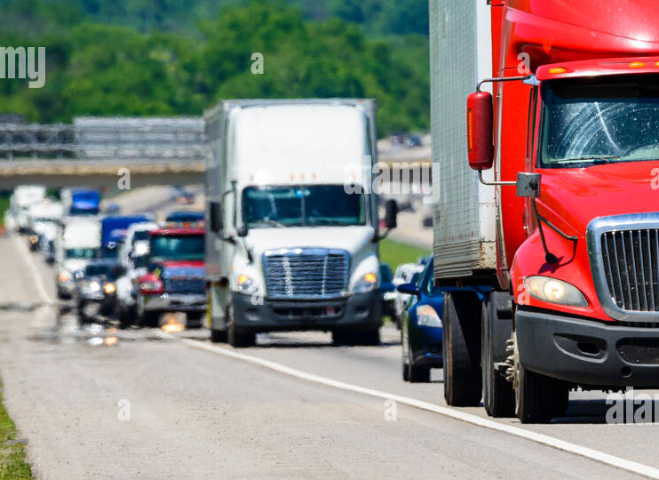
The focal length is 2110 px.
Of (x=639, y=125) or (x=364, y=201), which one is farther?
(x=364, y=201)

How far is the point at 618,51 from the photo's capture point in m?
15.8

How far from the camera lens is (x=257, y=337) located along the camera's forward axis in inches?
1691

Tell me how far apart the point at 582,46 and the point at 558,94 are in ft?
1.32

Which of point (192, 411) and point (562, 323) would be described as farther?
point (192, 411)

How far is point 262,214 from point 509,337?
18.3m

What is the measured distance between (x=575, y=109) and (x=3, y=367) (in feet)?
51.3

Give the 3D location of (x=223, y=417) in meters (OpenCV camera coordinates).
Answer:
(-0.93, 1.56, 18.64)

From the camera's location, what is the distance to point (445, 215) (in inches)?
762

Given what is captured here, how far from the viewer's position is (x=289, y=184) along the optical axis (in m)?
34.7

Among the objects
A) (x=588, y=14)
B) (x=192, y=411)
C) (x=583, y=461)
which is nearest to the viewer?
(x=583, y=461)

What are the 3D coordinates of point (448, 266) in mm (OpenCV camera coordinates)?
(1064, 235, 18933)

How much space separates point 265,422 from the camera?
58.5 feet

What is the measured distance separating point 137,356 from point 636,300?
17968 mm

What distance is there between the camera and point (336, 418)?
716 inches

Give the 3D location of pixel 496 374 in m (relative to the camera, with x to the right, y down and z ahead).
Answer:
(1.34, 1.08, 16.98)

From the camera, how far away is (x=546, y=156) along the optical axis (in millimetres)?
15868

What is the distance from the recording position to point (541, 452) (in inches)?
557

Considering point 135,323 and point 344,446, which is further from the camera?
point 135,323

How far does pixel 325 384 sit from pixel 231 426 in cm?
634

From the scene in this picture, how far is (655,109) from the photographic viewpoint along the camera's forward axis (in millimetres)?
15763

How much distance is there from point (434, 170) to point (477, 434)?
4874 mm

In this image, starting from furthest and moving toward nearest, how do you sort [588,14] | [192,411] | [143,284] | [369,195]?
[143,284] → [369,195] → [192,411] → [588,14]
